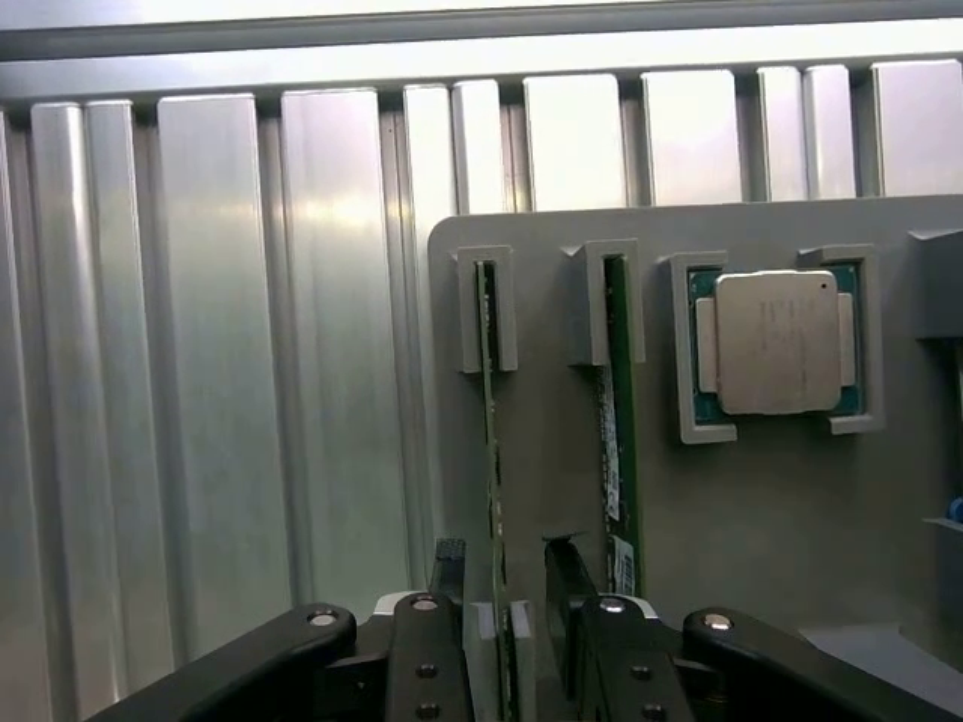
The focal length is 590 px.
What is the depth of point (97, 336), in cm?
19.1
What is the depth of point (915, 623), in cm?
19.5
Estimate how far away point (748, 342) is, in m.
0.18
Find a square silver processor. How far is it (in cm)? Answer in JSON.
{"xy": [777, 316], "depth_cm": 17.7}
